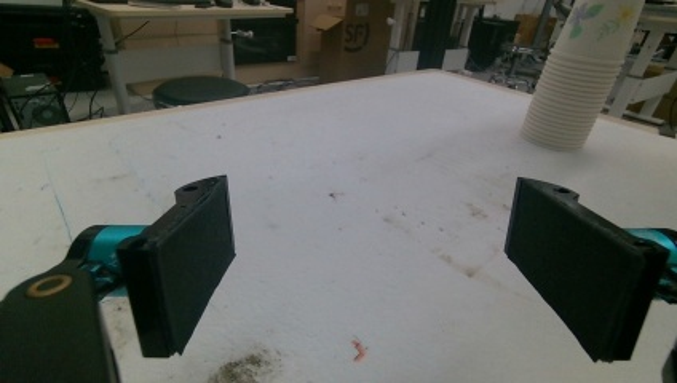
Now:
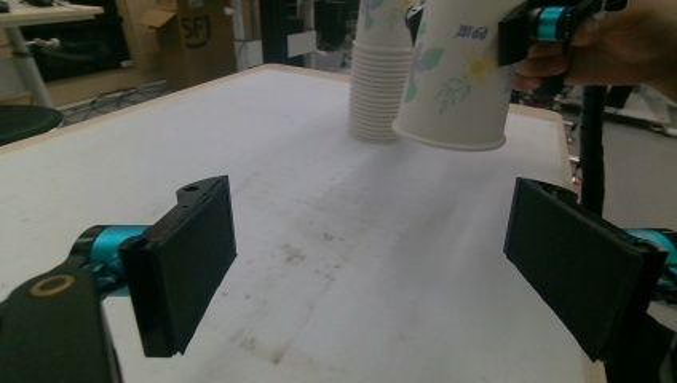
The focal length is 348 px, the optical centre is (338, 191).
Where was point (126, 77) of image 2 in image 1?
[288, 69]
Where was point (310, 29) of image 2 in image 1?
[463, 47]
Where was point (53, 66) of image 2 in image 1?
[238, 54]
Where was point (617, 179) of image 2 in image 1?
out of view
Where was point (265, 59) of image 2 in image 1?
[420, 68]
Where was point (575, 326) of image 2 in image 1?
on the gripper
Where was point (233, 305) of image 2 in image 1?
[431, 231]
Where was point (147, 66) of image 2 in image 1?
[307, 62]
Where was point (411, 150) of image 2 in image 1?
[587, 161]
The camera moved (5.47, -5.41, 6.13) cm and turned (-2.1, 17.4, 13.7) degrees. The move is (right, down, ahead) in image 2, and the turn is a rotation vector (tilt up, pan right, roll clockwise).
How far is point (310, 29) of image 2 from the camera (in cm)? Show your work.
In image 1: (463, 47)
Lens distortion: small
Corrected for the turn = (463, 47) rotated by (2.1, -17.4, -13.7) degrees = (317, 26)
Disparity in x = 317 - 310 = 7 px, too small to triangulate
Depth by eye: about 263.3 cm
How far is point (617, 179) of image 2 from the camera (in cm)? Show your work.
In image 1: out of view, so can't triangulate
Depth by eye: about 168.3 cm
